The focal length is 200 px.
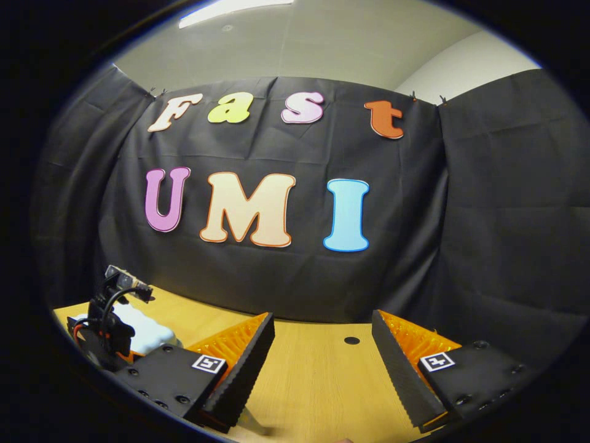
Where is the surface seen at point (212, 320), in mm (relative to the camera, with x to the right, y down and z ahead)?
(-332, 418, 614)

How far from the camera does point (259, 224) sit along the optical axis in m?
0.727

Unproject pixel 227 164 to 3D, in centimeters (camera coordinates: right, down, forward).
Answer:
(-29.0, -26.7, 76.0)

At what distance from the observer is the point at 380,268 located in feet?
2.299

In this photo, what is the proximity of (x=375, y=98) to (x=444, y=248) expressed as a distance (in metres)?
0.971

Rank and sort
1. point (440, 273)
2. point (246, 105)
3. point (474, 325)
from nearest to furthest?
1. point (474, 325)
2. point (440, 273)
3. point (246, 105)

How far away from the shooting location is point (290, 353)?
0.475 m

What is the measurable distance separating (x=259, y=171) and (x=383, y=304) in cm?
82.5

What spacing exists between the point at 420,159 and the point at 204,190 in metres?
0.977

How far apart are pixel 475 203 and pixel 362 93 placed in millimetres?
876

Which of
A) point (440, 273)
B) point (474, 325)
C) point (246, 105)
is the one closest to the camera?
point (474, 325)

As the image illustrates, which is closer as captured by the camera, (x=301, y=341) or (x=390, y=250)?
(x=301, y=341)

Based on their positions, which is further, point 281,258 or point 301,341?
point 281,258

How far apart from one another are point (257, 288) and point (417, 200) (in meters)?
0.786

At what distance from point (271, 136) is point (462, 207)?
36.66 inches

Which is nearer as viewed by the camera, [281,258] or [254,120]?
[281,258]

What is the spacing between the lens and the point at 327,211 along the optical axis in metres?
0.732

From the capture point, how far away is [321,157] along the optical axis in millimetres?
768

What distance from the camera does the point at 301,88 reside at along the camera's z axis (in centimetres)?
83.0

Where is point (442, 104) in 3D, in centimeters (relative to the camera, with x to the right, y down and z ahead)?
(89.0, -87.6, 76.2)

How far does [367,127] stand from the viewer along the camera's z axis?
79.1 centimetres

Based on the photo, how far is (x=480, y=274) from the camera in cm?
48.5

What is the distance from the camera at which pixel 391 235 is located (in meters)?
0.708
